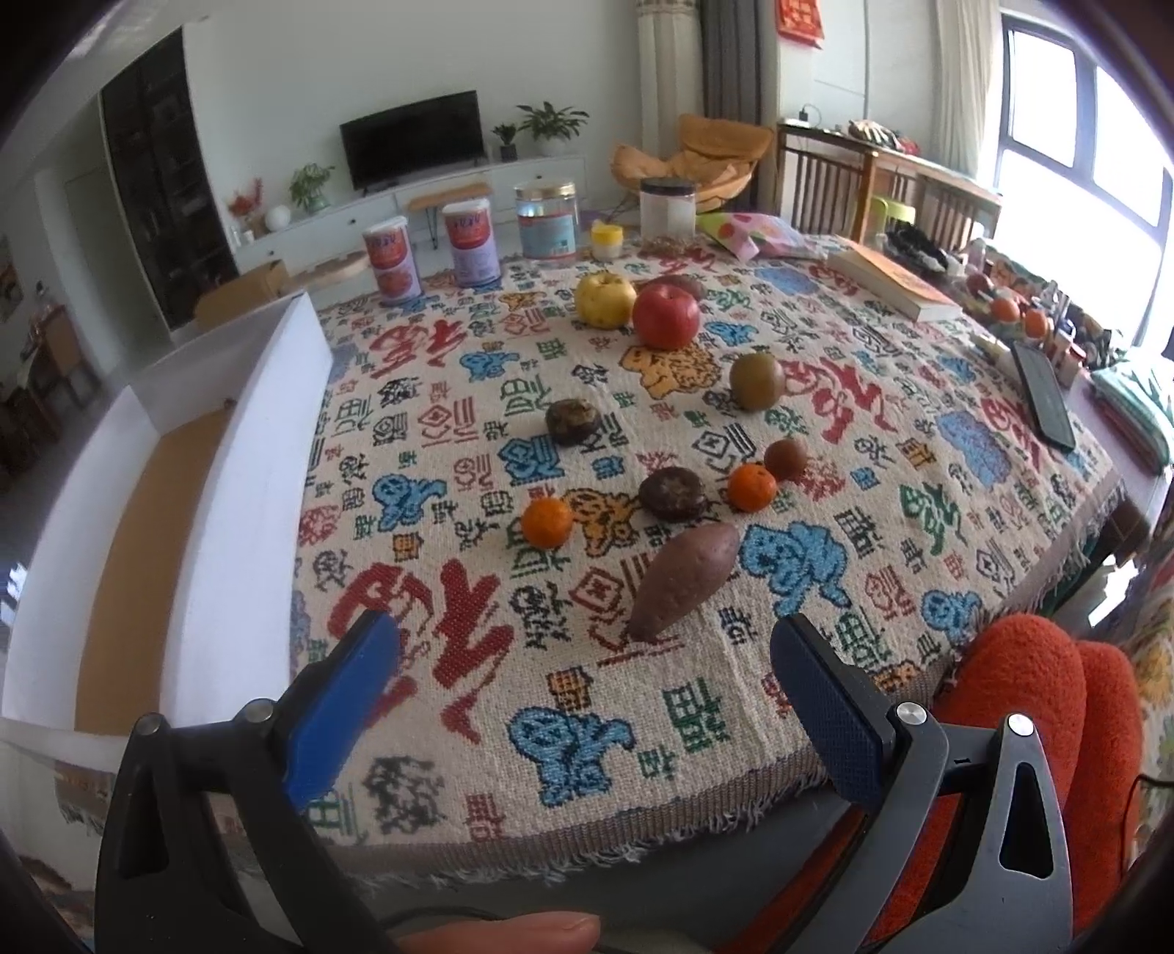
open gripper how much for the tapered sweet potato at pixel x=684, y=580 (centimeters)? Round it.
4 cm

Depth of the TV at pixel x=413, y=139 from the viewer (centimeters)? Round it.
202 cm

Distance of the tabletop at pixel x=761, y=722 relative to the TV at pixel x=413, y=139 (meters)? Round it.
3.08 m

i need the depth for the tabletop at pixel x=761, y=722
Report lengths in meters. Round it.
0.20 m

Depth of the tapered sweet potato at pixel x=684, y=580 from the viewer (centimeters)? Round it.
22 cm

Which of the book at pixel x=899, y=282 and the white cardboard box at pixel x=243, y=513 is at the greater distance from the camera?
The book

